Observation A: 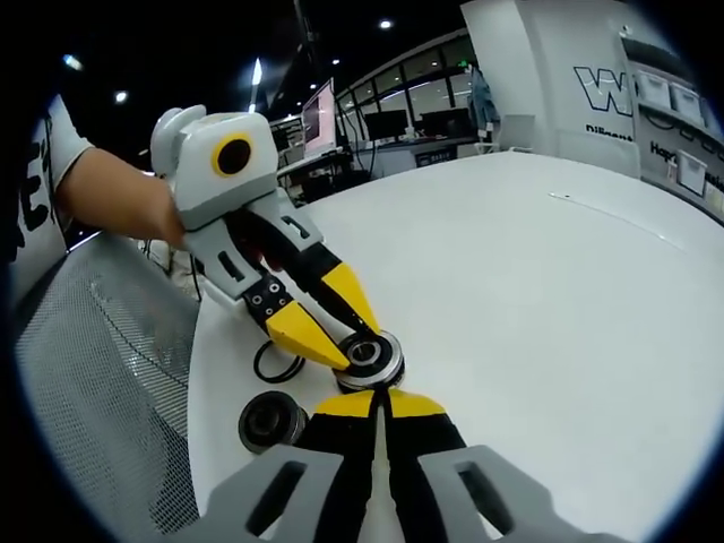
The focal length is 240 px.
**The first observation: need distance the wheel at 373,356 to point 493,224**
244 millimeters.

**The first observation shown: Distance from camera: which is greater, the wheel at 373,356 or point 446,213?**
Point 446,213.

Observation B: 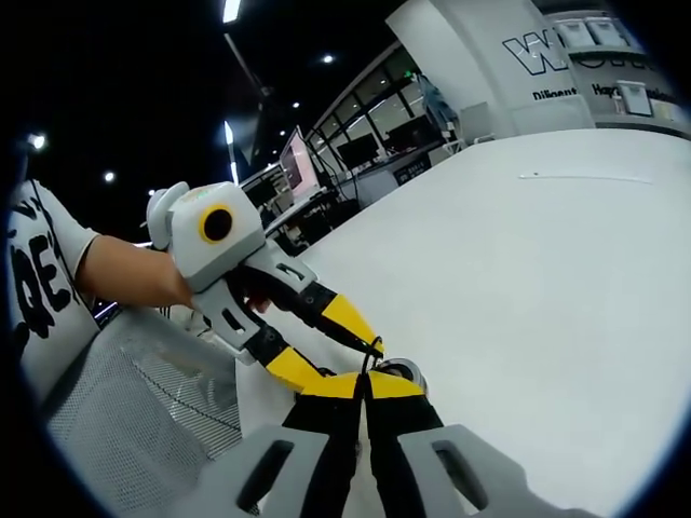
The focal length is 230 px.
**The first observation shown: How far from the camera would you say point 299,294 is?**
240 millimeters.

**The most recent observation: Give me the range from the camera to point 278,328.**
318 millimeters.

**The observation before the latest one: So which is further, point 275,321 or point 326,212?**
Point 326,212.

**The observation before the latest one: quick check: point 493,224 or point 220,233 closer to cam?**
Point 220,233.

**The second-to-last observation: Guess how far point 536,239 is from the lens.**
226 millimeters.

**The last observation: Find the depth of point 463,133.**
1902 millimeters.

